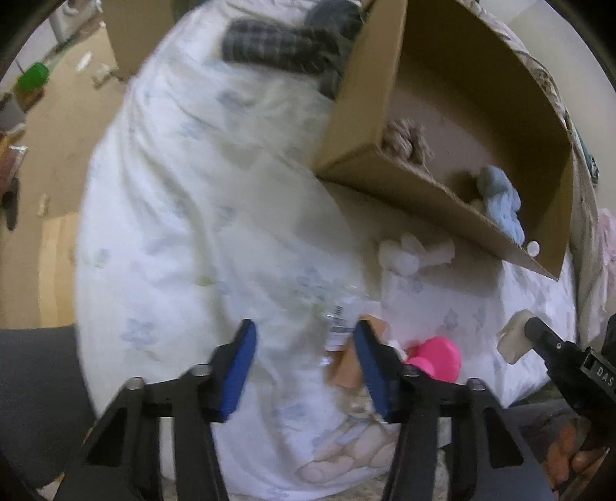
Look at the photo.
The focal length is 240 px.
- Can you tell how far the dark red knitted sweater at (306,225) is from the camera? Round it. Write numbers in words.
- no dark red knitted sweater in this image
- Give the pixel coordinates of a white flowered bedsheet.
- (185,200)
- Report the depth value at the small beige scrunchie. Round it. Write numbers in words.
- seventeen centimetres
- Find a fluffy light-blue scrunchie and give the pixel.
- (501,200)
